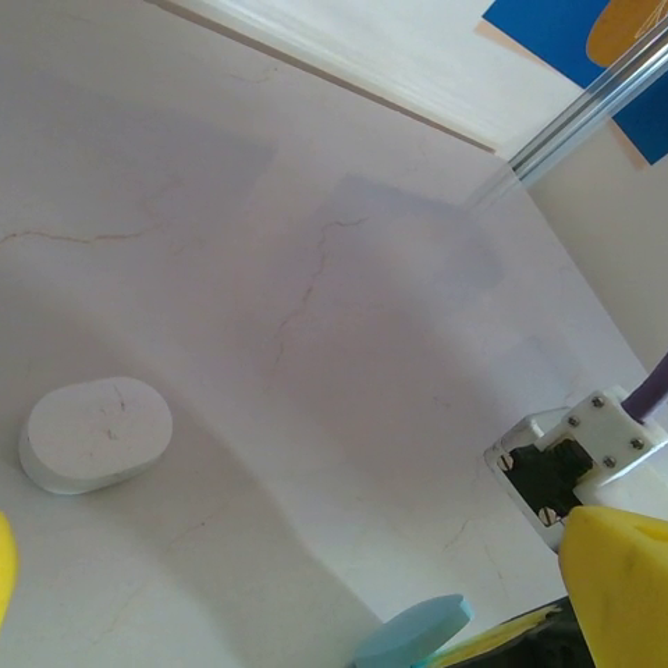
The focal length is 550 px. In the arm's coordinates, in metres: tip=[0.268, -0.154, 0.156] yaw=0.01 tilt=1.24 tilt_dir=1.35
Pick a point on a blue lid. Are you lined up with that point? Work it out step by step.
Blue lid: at (414, 638)
Going straight down, the gripper lands: below the image
Offset right in the image ≈ 0.123 m
Offset up in the image ≈ 0.016 m
Image right, in the arm's axes = (cos(yaw), sin(yaw)) = (cos(0.01), sin(0.01)) = (1.000, 0.010)
Image up, in the arm's axes = (-sin(yaw), cos(yaw)) = (-0.010, 1.000)
Move = offset right · image right + offset up · image up = 0.123 · (1.000, 0.010) + 0.016 · (-0.010, 1.000) = (0.123, 0.017) m
Goal = tip + move = (0.268, -0.154) + (0.123, 0.017) = (0.391, -0.137) m
Length of the move = √(0.123² + 0.017²) = 0.124 m
Lined up (within 0.02 m)? 0.124 ≥ 0.02, so no
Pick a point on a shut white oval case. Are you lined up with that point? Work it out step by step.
Shut white oval case: at (96, 433)
Going straight down, the gripper lands: below the image
Offset right in the image ≈ -0.012 m
Offset up in the image ≈ 0.074 m
Image right, in the arm's axes = (cos(yaw), sin(yaw)) = (cos(0.01), sin(0.01)) = (1.000, 0.010)
Image up, in the arm's axes = (-sin(yaw), cos(yaw)) = (-0.010, 1.000)
Move = offset right · image right + offset up · image up = -0.012 · (1.000, 0.010) + 0.074 · (-0.010, 1.000) = (-0.013, 0.074) m
Goal = tip + move = (0.268, -0.154) + (-0.013, 0.074) = (0.255, -0.080) m
Length of the move = √((-0.013)² + 0.074²) = 0.075 m
Lined up (within 0.02 m)? 0.075 ≥ 0.02, so no
